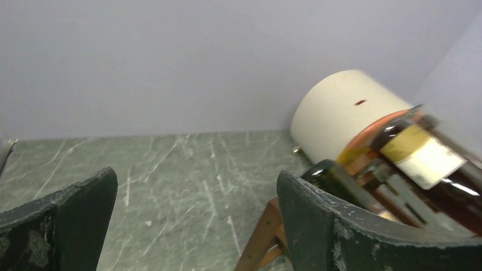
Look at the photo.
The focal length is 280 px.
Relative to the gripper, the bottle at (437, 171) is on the right.
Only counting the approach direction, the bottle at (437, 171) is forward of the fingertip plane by 5.3in.
